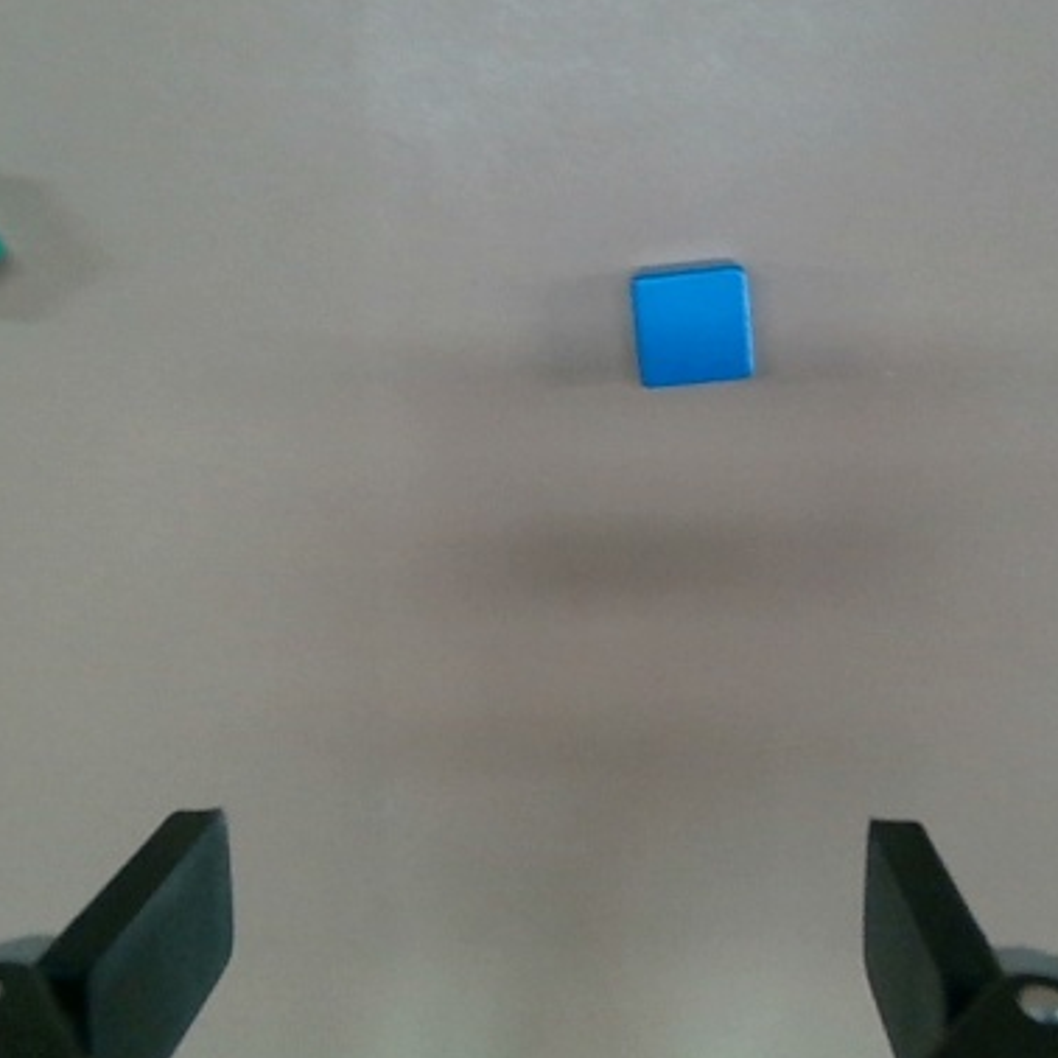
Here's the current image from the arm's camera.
Input: Would a ruler show the blue block at [692, 309] as wider than 2 cm?
Output: yep
Input: Let me know the depth of the blue block at [692, 309]. In centimetres, please. Round it.
Output: 47
